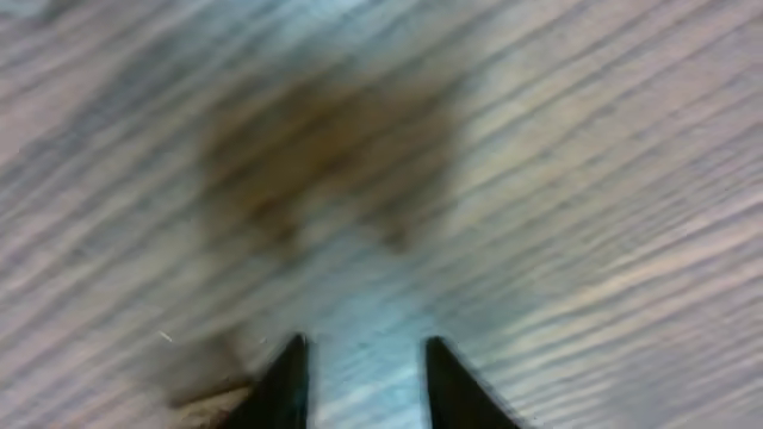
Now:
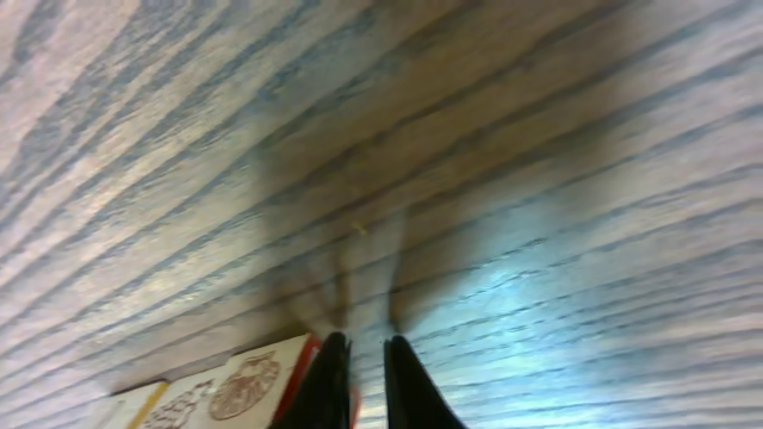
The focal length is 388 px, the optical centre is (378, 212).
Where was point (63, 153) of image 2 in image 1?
out of view
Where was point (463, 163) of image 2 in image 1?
[231, 284]
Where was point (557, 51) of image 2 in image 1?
[272, 213]
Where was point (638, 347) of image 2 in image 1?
[385, 389]
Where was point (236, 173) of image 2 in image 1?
[58, 309]
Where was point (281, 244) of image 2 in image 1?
[104, 359]
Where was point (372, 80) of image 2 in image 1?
[156, 237]
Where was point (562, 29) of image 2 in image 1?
[271, 201]
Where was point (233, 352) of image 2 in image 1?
out of view
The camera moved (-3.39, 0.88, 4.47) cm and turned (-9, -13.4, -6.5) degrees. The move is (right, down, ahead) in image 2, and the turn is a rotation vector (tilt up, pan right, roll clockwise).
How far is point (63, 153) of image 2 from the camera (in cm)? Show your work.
Same point in image 1: out of view, so can't triangulate
Depth by eye ≈ 9.2 cm
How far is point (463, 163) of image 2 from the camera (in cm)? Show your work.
Same point in image 1: (231, 284)
Lens distortion: small
With the camera's turn undone = (231, 284) rotated by (9, 13.4, 6.5) degrees = (326, 209)
Parallax in x = 326 − 463 = -137 px
Pixels from centre = 326 − 378 = -52 px
Depth = (focal length × move right − pixels from centre × move ahead) ÷ parallax = (388 × (-3.39) − (-52) × 4.47) ÷ (-137) = (-1315.32 − (-232.44)) ÷ (-137) = -1082.88 ÷ (-137) = 7.9 cm
